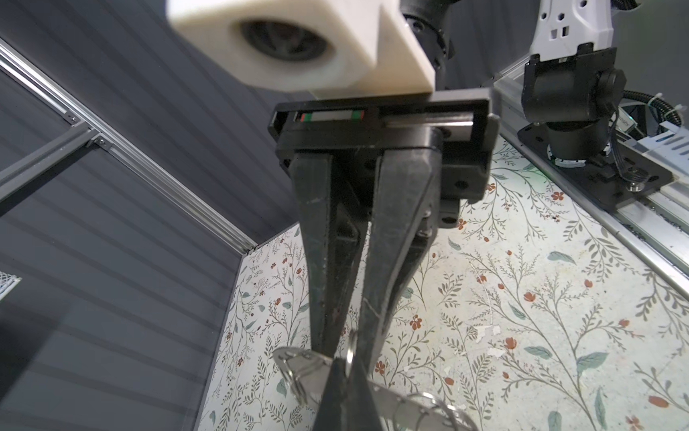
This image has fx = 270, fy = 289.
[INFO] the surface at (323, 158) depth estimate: 11.4 centimetres
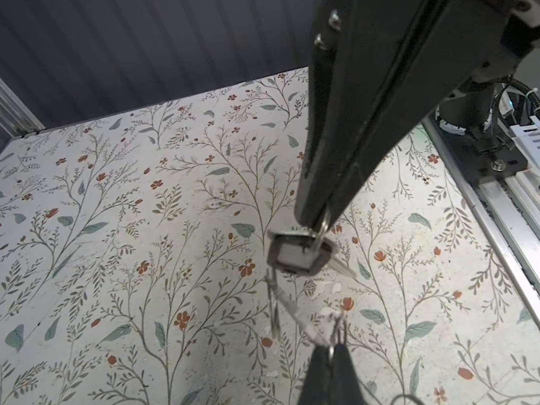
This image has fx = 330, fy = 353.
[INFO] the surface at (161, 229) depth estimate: 45.3 centimetres
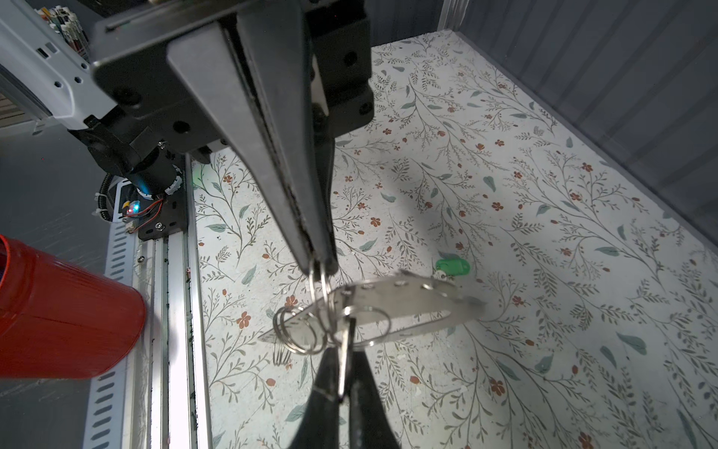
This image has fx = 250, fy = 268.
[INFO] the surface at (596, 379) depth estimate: 29.1 centimetres
